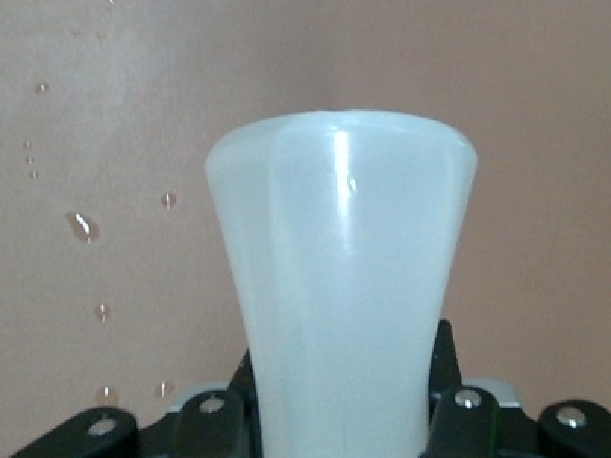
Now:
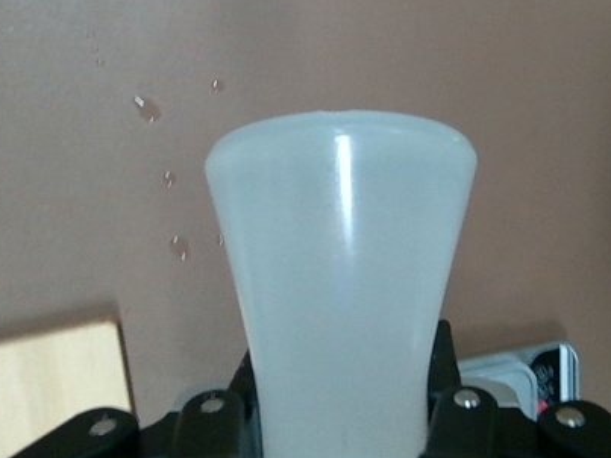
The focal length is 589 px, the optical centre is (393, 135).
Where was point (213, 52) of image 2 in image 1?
[165, 162]
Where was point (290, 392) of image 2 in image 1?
moved
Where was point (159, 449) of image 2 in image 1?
on the gripper
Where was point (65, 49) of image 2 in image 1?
out of view
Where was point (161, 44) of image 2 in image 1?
[106, 154]
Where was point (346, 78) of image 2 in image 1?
hidden
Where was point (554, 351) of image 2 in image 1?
out of view
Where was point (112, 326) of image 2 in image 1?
out of view
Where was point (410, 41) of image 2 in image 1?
hidden
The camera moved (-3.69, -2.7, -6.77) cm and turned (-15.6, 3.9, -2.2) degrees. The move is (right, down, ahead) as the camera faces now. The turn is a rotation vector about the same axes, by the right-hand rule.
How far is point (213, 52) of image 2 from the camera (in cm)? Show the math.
Match in image 1: (165, 162)
Lens distortion: small
With the camera's turn undone = (165, 162) rotated by (15.6, -3.9, 2.2) degrees = (113, -13)
Parallax in x = 113 − 213 = -100 px
Pixels from centre = 113 − 393 = -280 px
Depth = (focal length × move right − pixels from centre × move ahead) ÷ parallax = (589 × (-3.69) − (-280) × (-6.77)) ÷ (-100) = (-2173.41 − 1895.6) ÷ (-100) = -4069.01 ÷ (-100) = 40.7 cm
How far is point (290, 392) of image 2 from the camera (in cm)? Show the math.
Match in image 1: it moved, so can't triangulate
Depth by eye ≈ 12.0 cm
